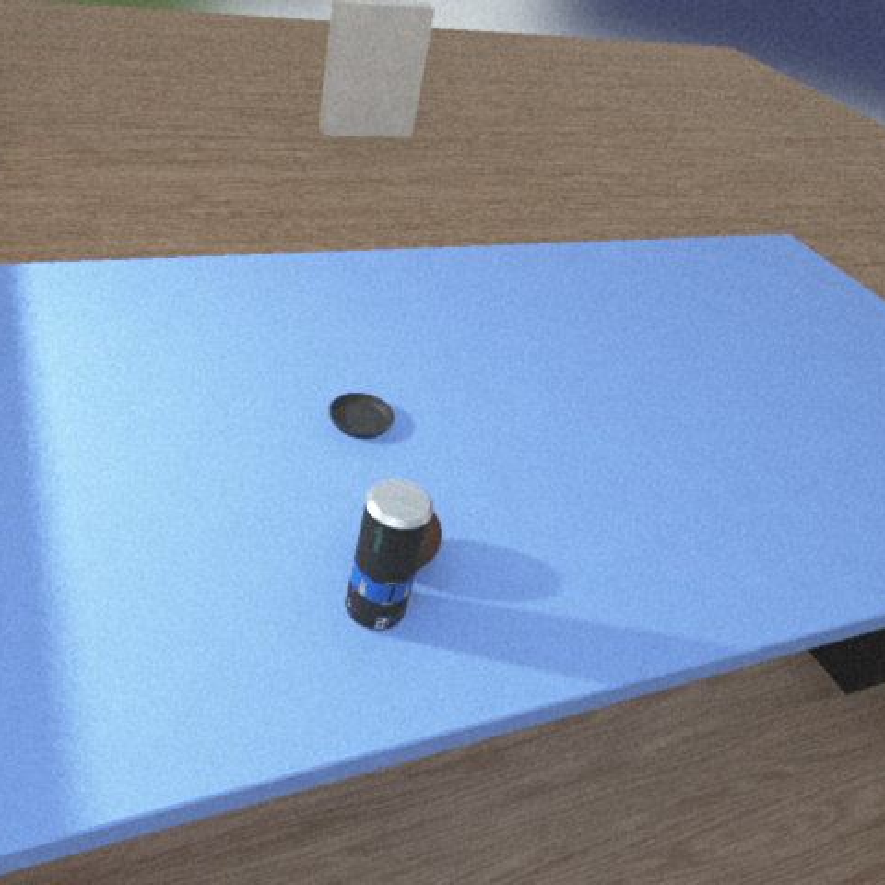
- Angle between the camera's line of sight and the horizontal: 39 deg
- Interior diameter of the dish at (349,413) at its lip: 7 centimeters
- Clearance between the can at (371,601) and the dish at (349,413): 19 centimeters
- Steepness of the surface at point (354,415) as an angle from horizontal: 0 deg
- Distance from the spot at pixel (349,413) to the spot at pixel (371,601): 29 centimeters
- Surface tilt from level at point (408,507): 0 deg
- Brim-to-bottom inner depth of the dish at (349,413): 1 centimeter
